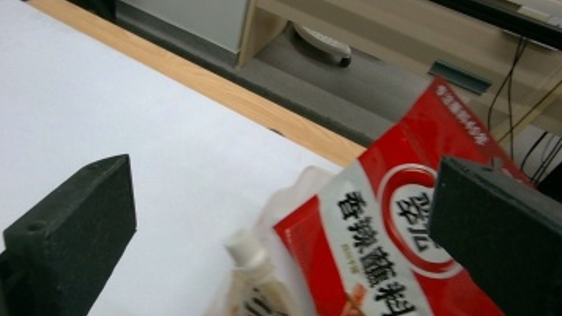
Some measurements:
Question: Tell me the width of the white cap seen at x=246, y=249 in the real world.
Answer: I'd say 0.9in.

